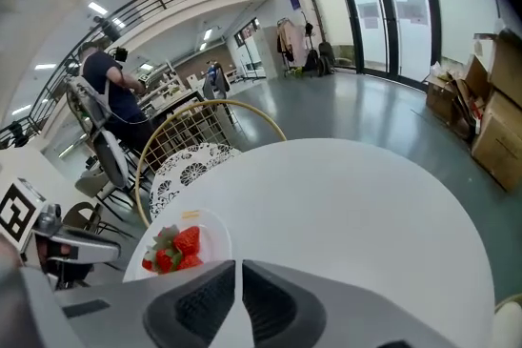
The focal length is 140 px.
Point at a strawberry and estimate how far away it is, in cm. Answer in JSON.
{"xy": [188, 241], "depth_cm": 15.4}
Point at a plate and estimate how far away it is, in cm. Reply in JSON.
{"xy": [215, 241], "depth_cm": 18.0}
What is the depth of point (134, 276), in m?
0.18
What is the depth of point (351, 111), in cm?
156.0
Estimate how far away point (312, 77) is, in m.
2.63
